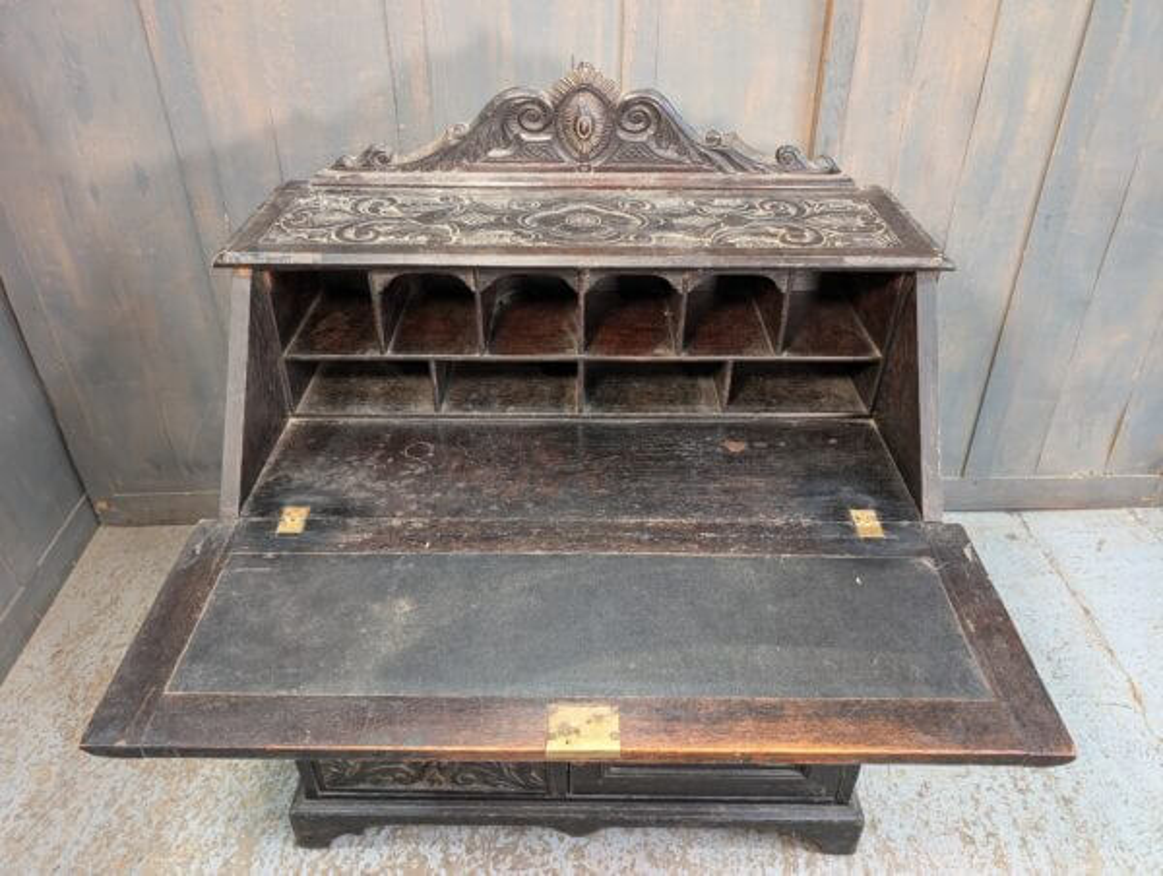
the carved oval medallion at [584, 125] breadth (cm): 7.0
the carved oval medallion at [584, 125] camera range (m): 1.406
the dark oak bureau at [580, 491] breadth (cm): 89.2
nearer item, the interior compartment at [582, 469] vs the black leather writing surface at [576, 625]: black leather writing surface
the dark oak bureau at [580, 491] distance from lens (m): 1.311
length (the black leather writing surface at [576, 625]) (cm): 79.5
